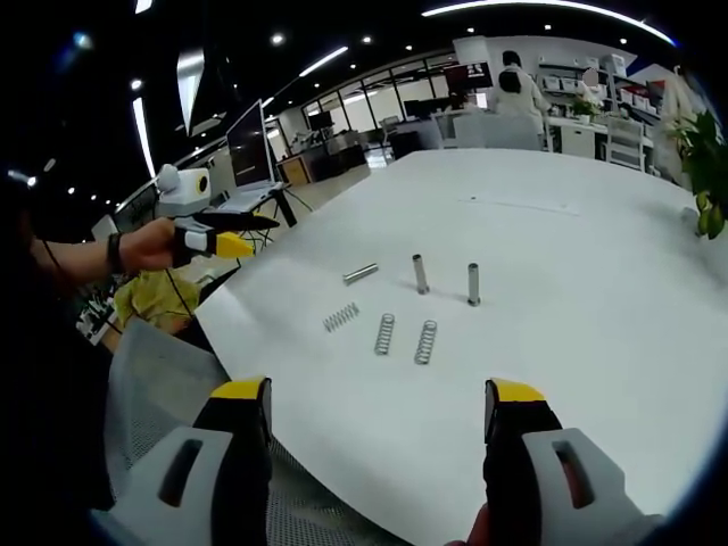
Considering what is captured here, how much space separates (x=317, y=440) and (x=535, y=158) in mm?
1028

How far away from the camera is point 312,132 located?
448.1cm

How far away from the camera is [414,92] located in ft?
14.405

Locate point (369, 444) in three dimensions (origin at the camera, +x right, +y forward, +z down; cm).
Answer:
(-0.5, 18.9, 15.8)

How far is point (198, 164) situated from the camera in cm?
418.7

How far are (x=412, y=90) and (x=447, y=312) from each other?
19.969ft

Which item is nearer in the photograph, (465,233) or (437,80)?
(465,233)

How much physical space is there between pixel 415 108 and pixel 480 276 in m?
5.613

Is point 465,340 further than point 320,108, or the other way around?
point 320,108

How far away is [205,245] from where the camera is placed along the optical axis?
0.222 metres

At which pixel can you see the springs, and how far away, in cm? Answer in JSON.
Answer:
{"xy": [385, 333], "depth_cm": 29.2}

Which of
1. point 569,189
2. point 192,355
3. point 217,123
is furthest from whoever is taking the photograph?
point 217,123

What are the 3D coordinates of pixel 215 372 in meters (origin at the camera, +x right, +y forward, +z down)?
(-0.279, 0.334, 0.167)

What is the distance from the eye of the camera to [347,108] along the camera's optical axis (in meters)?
4.811

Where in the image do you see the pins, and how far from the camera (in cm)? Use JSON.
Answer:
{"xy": [419, 273], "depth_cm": 30.9}

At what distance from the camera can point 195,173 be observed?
0.236 meters

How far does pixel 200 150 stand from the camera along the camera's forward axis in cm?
412.5

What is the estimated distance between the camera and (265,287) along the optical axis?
1.536 ft

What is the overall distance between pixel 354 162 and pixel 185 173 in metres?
5.158
